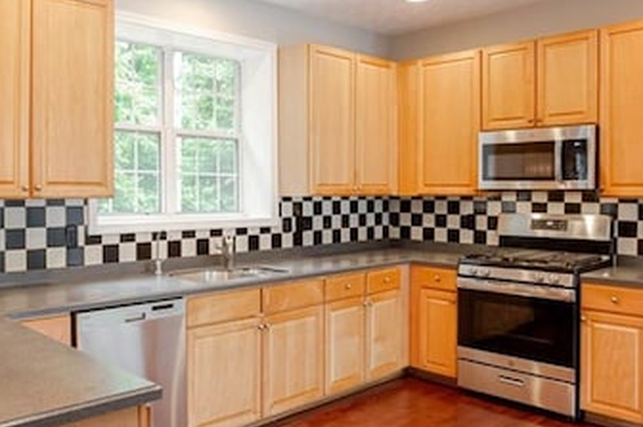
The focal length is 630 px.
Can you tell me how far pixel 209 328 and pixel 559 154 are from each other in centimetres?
241

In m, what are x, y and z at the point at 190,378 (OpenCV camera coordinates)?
(-0.66, 0.82, 3.11)

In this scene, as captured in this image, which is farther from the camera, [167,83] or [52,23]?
[167,83]

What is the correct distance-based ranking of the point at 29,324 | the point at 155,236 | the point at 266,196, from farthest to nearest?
the point at 266,196
the point at 155,236
the point at 29,324

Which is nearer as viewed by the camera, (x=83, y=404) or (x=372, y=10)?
(x=83, y=404)

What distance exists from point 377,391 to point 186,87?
2.35 metres

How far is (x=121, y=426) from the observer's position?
1.36m

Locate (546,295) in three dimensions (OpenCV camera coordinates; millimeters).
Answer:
(1286, 479, 3935)

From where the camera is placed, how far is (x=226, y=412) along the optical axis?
3299 mm

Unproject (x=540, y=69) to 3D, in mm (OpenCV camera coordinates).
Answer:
(1357, -910, 4237)

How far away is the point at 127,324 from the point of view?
2.80 metres

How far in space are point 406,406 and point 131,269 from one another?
1888 mm

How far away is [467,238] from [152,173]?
248 centimetres

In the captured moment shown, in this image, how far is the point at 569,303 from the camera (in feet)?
12.7

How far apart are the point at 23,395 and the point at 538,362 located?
3.33 meters

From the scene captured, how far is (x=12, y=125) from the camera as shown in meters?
2.58

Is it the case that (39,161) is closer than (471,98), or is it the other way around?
(39,161)

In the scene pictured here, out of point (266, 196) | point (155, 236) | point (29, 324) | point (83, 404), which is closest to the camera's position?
point (83, 404)

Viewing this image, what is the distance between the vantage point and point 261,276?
3.52 m

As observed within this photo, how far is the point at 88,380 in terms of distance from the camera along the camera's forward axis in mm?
1429

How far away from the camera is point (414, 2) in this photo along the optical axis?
14.2 feet

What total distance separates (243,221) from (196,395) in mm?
1296

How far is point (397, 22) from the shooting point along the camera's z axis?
15.8ft
